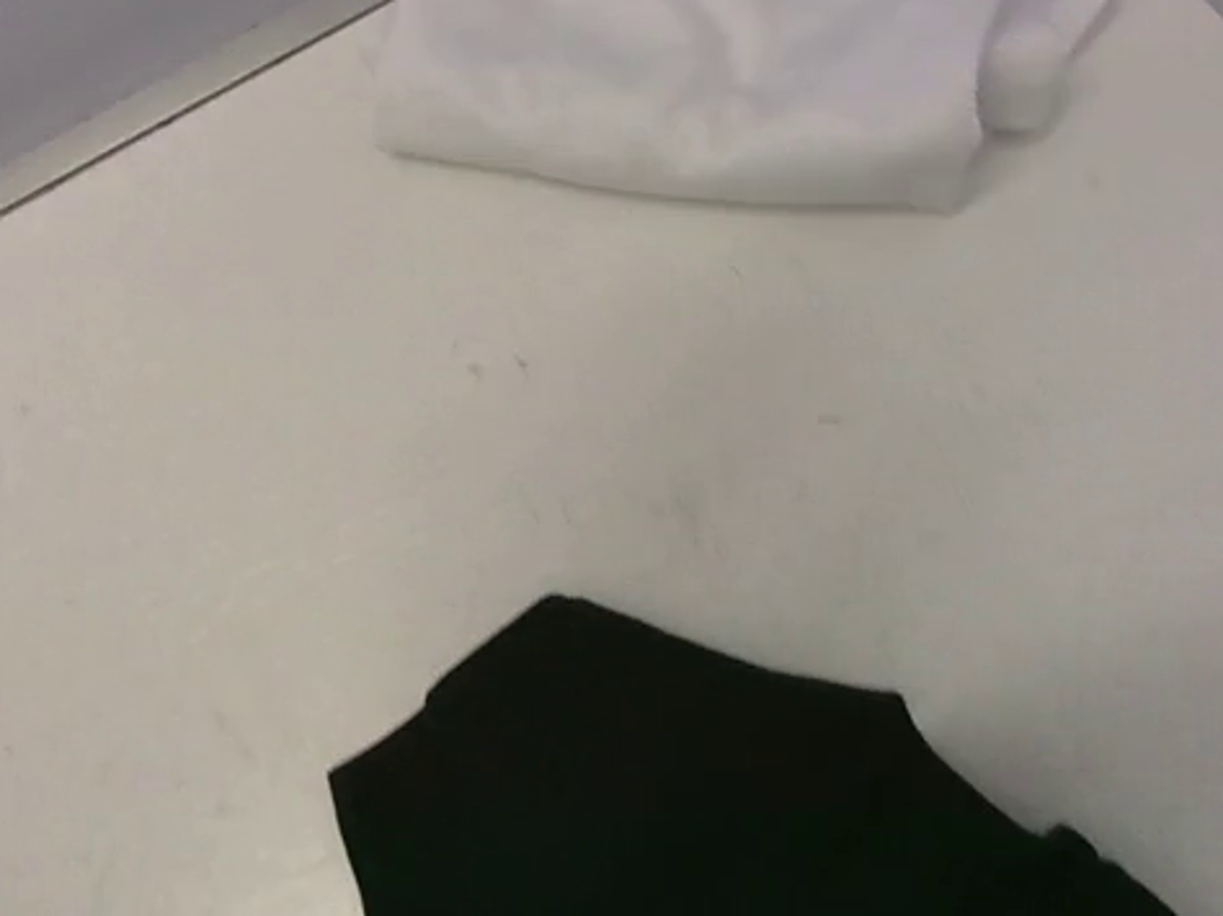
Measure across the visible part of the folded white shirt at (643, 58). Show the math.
Real size: about 22.5 cm
Opposite edges: (377, 58), (1074, 58)
Size in pixels = 1074 - 377 = 697 px
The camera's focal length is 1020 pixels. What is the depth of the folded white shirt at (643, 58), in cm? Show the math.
Distance = focal length * real size / size in pixels = 1020 * 22.5 / 697 = 32.9 cm
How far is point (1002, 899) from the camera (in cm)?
27.0
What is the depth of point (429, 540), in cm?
32.5
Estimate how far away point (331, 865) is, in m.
0.311
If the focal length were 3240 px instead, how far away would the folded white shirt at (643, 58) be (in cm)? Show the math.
Distance = focal length * real size / size in pixels = 3240 * 22.5 / 697 = 104.6 cm
